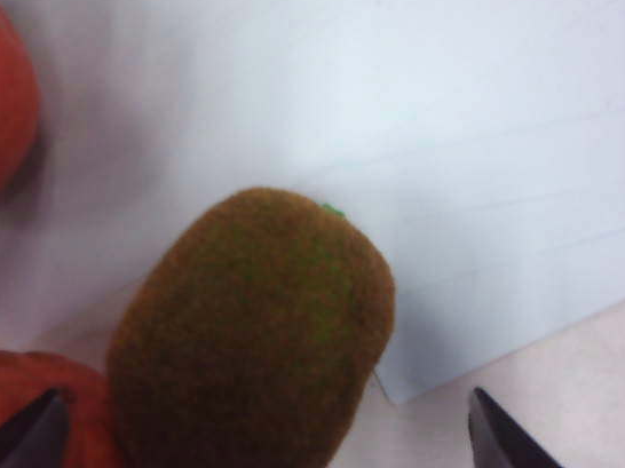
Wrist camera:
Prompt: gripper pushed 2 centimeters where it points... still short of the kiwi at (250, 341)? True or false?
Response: False.

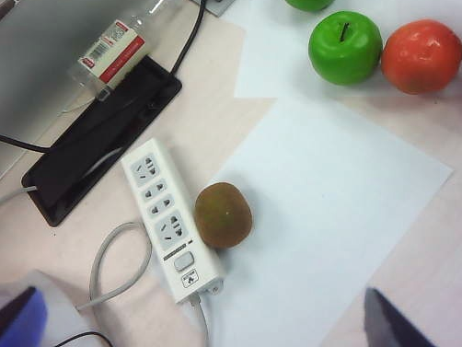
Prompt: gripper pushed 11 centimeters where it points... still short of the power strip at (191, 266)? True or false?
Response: True.

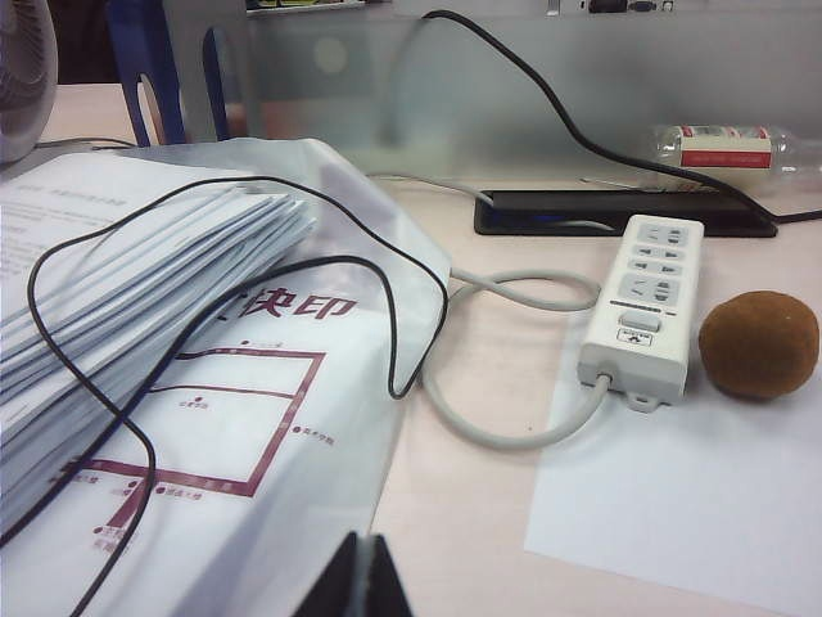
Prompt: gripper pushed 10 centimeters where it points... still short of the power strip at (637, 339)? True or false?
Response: True.

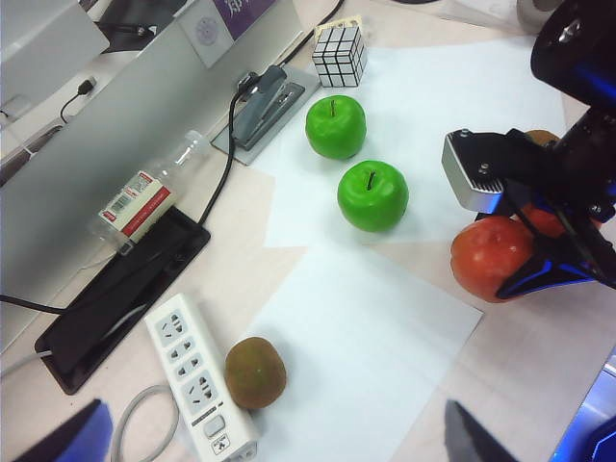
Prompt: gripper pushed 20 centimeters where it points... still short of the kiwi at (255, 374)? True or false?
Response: True.

